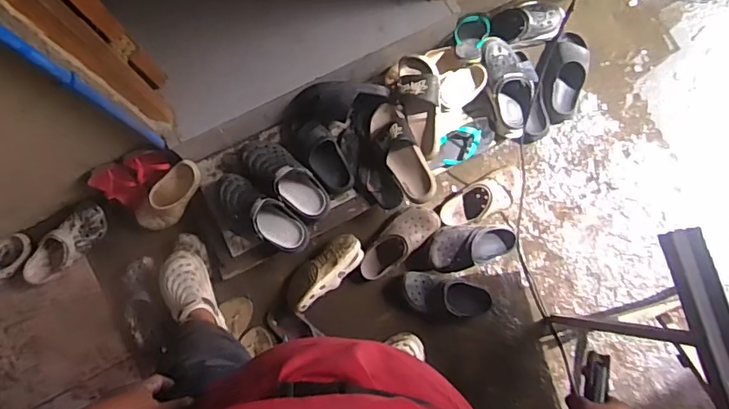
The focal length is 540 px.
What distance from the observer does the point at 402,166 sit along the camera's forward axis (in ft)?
4.83

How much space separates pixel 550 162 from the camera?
1.64m

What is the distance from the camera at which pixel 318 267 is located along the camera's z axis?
1503 mm

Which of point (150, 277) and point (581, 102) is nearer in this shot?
point (150, 277)

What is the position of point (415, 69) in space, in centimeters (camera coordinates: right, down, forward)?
(14.1, -37.4, 148.1)

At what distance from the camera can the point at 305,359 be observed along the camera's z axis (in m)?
0.46

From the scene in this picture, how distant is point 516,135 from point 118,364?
4.199ft

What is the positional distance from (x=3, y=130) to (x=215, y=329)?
1.989 feet

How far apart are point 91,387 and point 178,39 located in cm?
102.6

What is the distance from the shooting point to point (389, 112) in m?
1.49

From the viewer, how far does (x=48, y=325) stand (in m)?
1.52

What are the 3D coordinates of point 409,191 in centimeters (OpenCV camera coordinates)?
(12.4, -3.6, 147.4)

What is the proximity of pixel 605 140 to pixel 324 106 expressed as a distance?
2.851ft

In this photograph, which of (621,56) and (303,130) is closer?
(303,130)

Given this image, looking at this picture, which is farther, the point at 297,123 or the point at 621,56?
the point at 621,56

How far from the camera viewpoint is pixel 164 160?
142.8 centimetres

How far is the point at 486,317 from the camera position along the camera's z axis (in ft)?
5.10

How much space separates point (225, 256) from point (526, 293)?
0.88 m

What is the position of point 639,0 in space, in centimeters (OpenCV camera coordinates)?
(85.7, -63.8, 168.7)

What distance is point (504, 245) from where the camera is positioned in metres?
1.56

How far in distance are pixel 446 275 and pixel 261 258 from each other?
532mm
